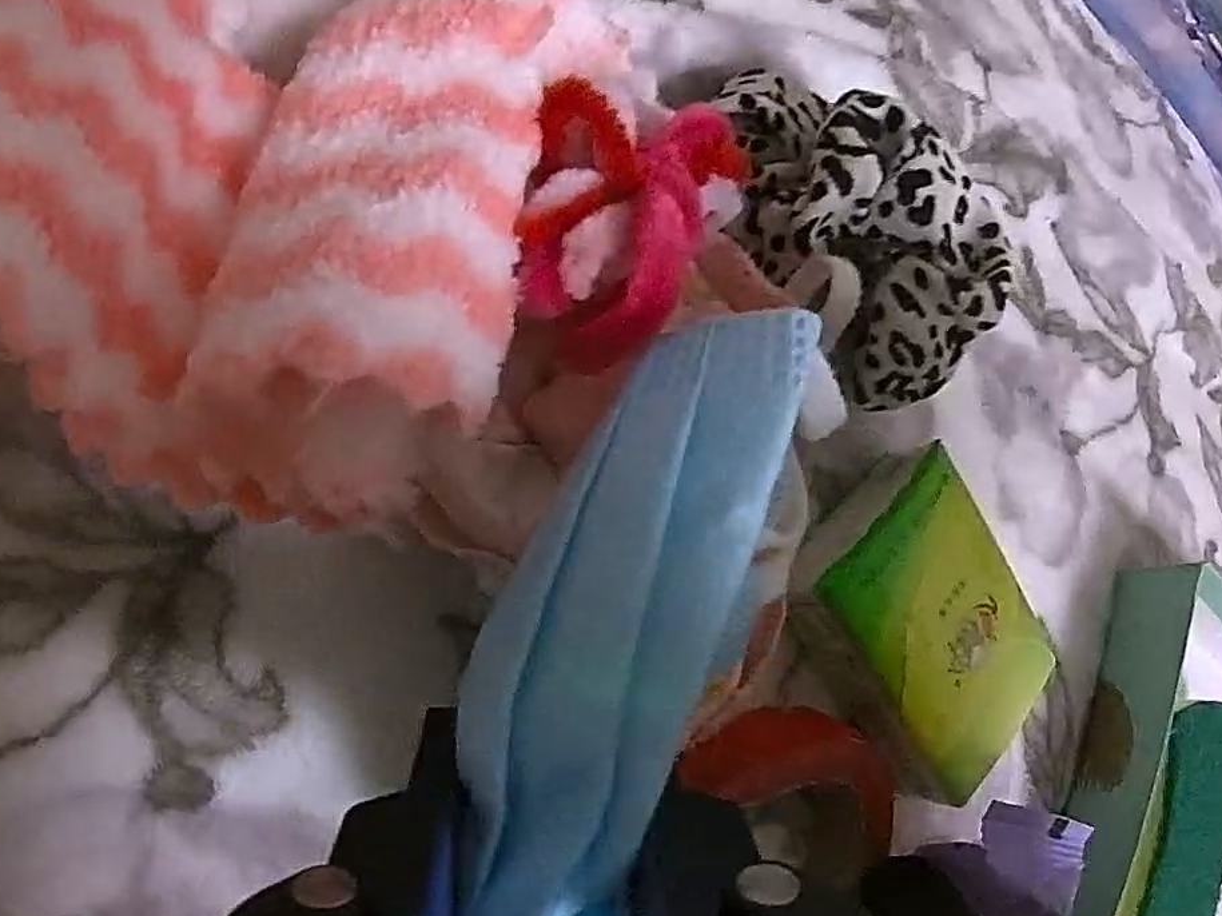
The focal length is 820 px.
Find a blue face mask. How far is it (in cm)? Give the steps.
Pixel: (629, 593)
Endpoints: (492, 608), (706, 684)
Apparent size = sqrt((706 - 492)**2 + (684 - 608)**2) = 227 px
Actual size ~ 2.6 cm
Depth = focal length * actual size / apparent size = 820 * 2.6 / 227 = 9.4 cm
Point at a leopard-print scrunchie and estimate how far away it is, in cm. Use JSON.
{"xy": [882, 220], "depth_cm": 13.3}
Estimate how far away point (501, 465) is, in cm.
11.9
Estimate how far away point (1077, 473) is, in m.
0.197
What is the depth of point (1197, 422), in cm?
23.3
